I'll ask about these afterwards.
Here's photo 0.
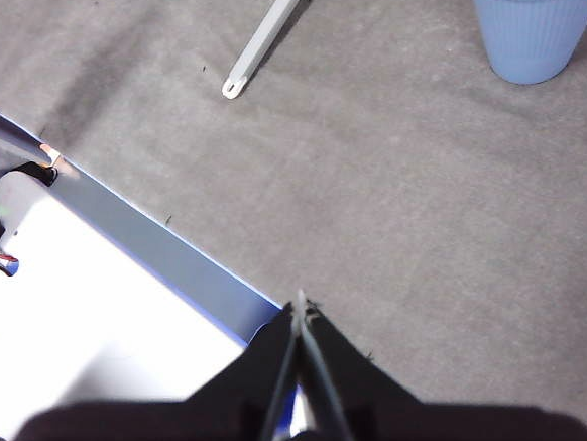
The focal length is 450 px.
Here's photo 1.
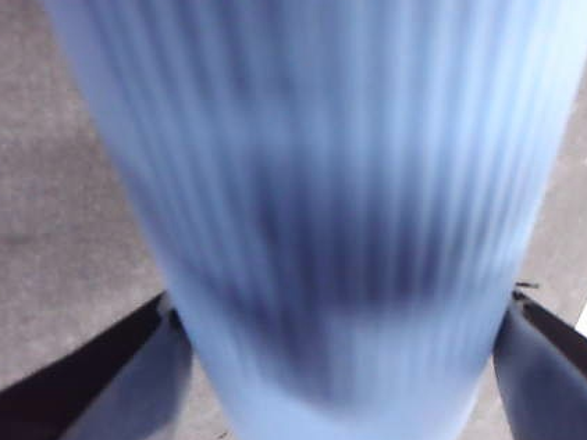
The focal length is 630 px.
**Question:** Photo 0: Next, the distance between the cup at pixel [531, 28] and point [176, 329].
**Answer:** About 0.333 m.

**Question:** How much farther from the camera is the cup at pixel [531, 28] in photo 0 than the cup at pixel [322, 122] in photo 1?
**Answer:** 0.197 m.

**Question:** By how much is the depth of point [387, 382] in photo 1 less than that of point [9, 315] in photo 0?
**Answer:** 0.363 m.

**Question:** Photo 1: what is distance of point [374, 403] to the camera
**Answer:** About 0.101 m.

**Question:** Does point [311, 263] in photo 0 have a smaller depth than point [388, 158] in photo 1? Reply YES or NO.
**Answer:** NO.

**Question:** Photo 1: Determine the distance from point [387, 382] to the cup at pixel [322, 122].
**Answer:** About 0.051 m.

